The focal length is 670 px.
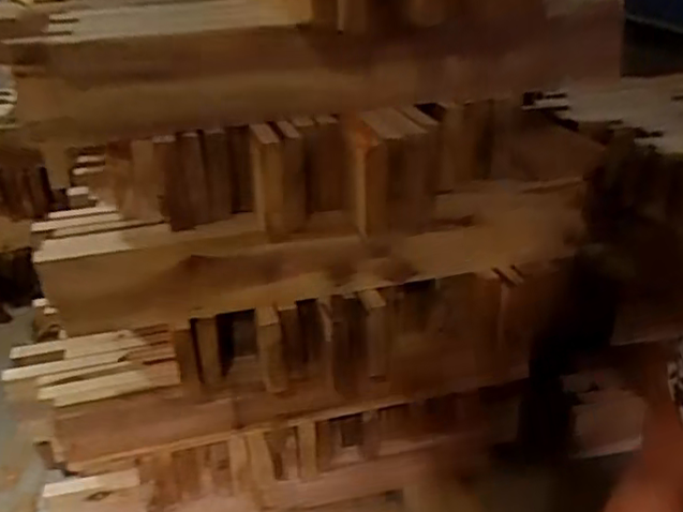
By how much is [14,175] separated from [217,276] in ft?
2.414

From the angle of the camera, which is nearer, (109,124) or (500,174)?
(109,124)

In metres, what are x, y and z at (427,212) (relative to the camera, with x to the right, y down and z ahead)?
(0.075, -0.038, 0.592)

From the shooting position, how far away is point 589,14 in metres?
0.657

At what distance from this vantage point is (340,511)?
789mm

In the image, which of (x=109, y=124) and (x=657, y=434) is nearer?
(x=109, y=124)

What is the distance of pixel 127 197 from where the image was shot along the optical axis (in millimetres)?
578

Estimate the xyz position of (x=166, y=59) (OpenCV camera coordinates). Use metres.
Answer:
(-0.136, -0.154, 0.521)

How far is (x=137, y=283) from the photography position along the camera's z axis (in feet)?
1.836

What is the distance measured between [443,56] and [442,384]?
0.337 meters

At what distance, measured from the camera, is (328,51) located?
1.926 feet

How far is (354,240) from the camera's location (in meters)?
0.599

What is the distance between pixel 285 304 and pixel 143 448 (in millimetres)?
206

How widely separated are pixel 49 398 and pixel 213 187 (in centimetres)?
25.6

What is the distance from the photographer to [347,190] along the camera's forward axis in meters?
0.670

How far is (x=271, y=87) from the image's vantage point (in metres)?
0.564

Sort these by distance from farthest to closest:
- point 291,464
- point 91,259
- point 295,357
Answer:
point 291,464, point 295,357, point 91,259

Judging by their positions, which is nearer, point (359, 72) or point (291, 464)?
point (359, 72)

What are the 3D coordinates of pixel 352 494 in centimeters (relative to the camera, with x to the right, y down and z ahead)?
(1.2, 28.1, 79.6)

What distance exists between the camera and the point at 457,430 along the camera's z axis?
0.807 metres

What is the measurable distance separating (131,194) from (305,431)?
0.304 meters

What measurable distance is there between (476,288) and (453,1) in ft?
0.902

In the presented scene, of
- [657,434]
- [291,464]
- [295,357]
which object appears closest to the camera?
[295,357]
